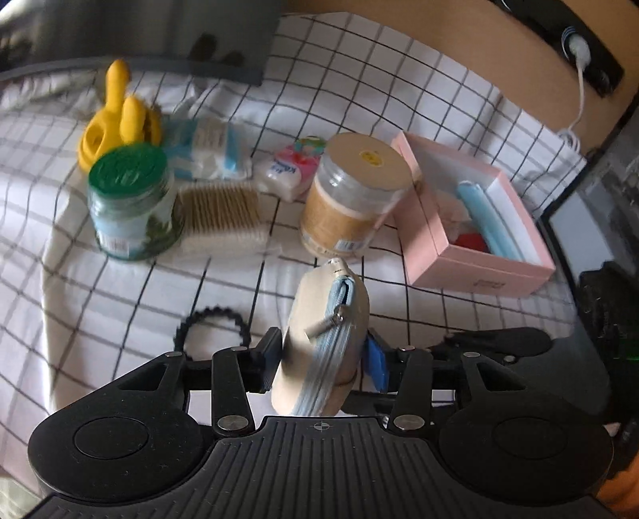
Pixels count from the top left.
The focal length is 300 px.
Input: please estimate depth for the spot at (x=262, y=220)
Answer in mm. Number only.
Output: 270
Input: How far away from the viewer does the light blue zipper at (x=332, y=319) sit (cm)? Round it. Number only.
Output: 11
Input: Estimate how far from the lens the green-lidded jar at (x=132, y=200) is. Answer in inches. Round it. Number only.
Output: 7
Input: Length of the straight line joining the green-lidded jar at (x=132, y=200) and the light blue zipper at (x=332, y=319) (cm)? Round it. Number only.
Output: 16
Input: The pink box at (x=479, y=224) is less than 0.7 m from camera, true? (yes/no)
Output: yes
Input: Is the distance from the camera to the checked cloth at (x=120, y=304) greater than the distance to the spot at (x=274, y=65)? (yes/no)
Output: no
